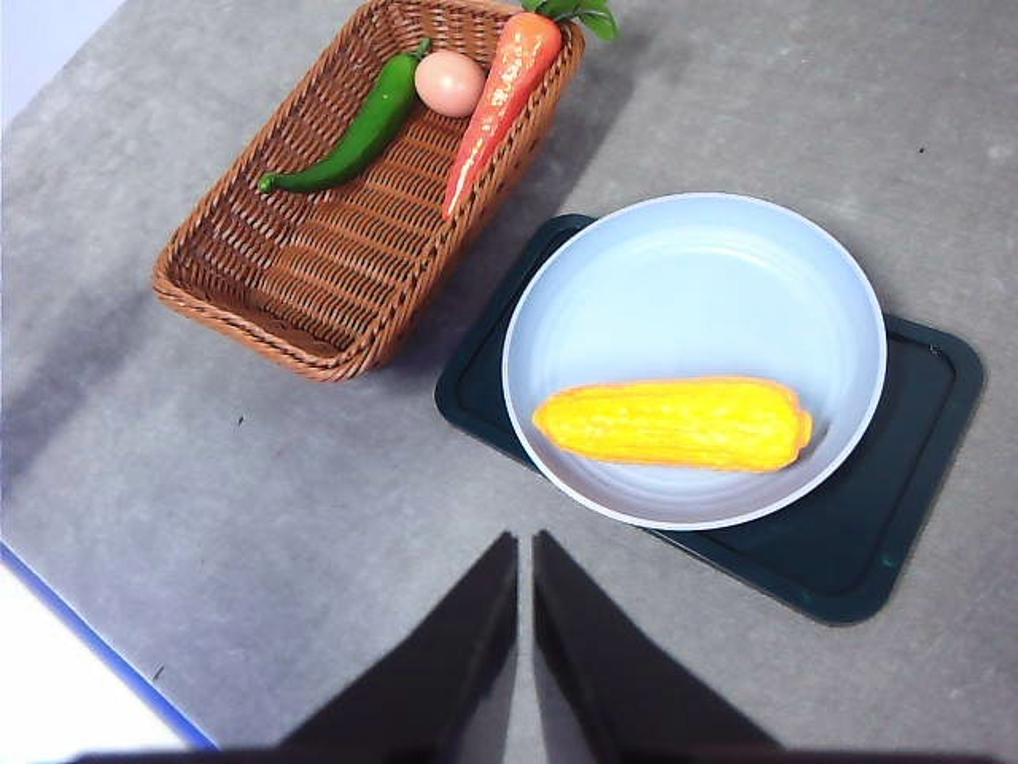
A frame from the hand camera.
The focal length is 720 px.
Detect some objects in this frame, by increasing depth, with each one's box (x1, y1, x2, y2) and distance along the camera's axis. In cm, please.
yellow corn cob: [533, 376, 813, 471]; 34.3 cm
black tray: [436, 215, 983, 624]; 34.4 cm
light blue plate: [503, 193, 886, 530]; 42.4 cm
orange carrot: [442, 0, 617, 218]; 45.2 cm
brown wicker basket: [153, 0, 584, 380]; 49.9 cm
brown egg: [415, 51, 485, 118]; 50.8 cm
green chili pepper: [258, 38, 431, 193]; 52.7 cm

